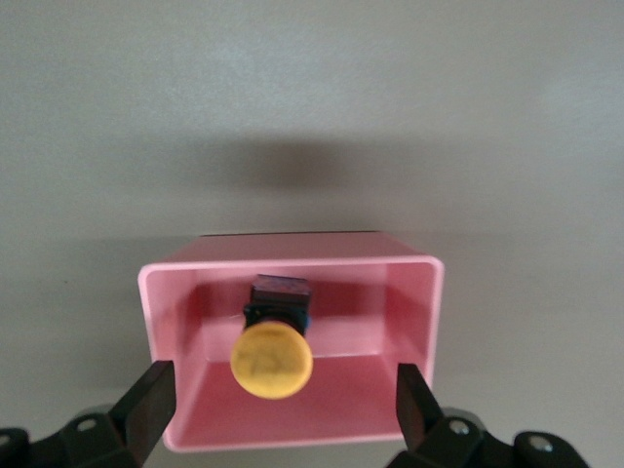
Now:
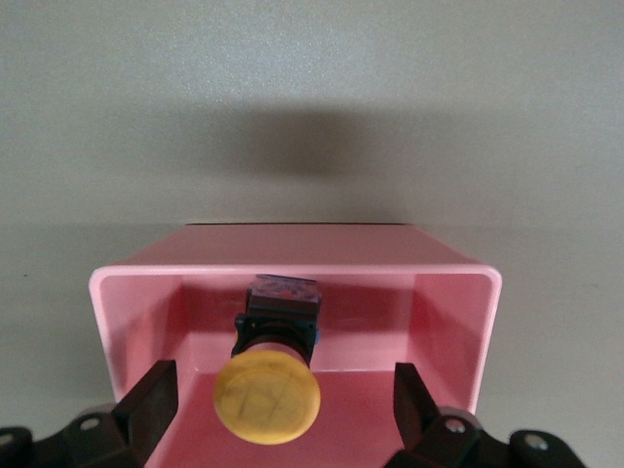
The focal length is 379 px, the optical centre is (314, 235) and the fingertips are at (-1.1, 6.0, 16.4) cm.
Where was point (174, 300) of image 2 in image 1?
[191, 296]
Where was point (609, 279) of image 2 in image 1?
[543, 272]
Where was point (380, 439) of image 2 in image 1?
[362, 404]
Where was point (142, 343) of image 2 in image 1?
[171, 330]
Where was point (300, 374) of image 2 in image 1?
[296, 340]
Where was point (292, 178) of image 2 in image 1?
[285, 196]
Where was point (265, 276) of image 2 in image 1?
[265, 276]
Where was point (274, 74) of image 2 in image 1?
[270, 117]
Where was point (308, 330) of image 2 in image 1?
[301, 315]
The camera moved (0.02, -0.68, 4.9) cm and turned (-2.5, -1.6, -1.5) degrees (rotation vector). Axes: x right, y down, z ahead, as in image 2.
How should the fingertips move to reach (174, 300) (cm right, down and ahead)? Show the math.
In image 1: (191, 296)
Lens distortion: small
With the camera's turn undone = (191, 296) rotated by (2.5, 1.6, 1.5) degrees = (202, 276)
Disparity in x = 202 - 174 = 28 px
Pixels from centre = 202 - 314 = -112 px
Depth = (focal length * move right - pixels from centre * move ahead) / disparity = (379 * 0.02 - (-112) * 4.9) / 28 = (7.58 - (-548.8)) / 28 = 556.38 / 28 = 19.9 cm
Right of the camera = (x - centre x) * depth / focal length = (174 - 314) * 19.9 / 379 = -7.4 cm
Down from the camera = (y - centre y) * depth / focal length = (300 - 235) * 19.9 / 379 = 3.4 cm
Offset = (right, down, depth) - fingertips = (-7.4, 3.4, 19.9) - (-1.1, 6.0, 16.4) = (-6.3, -2.6, 3.5) cm
Between the fingers? no
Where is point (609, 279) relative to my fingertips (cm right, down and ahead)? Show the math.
In image 1: (543, 272)
Lens distortion: small
With the camera's turn undone = (543, 272) rotated by (2.5, 1.6, 1.5) degrees = (556, 262)
Disparity in x = 556 - 609 = -53 px
Pixels from centre = 556 - 314 = 242 px
Depth = (focal length * move right - pixels from centre * move ahead) / disparity = (379 * 0.02 - 242 * 4.9) / (-53) = (7.58 - 1185.8) / (-53) = -1178.22 / (-53) = 22.2 cm
Right of the camera ~ 17.5 cm
Down from the camera ~ 2.6 cm
Offset = (right, down, depth) - fingertips = (17.5, 2.6, 22.2) - (-1.1, 6.0, 16.4) = (18.6, -3.4, 5.8) cm
Between the fingers? no
